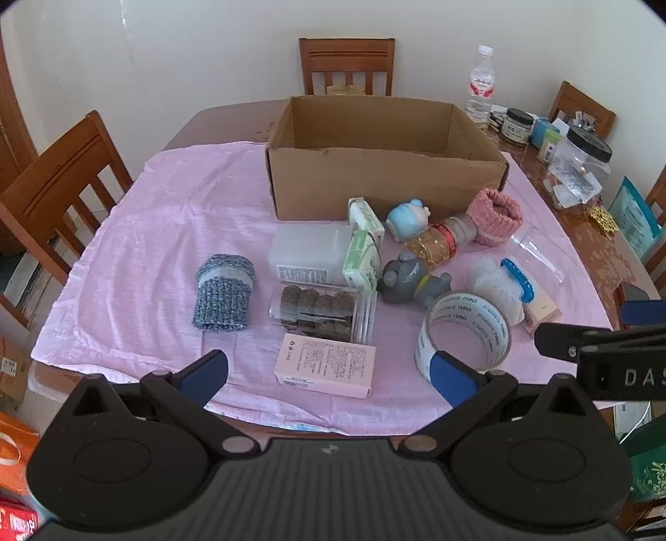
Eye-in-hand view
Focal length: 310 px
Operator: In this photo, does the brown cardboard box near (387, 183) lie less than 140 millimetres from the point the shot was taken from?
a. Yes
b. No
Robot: b.
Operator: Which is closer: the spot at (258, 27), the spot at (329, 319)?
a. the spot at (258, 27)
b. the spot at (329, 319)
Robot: b.
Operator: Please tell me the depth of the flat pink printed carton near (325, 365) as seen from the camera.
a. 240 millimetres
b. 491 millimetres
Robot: a.
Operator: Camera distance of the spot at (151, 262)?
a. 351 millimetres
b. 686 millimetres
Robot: a.
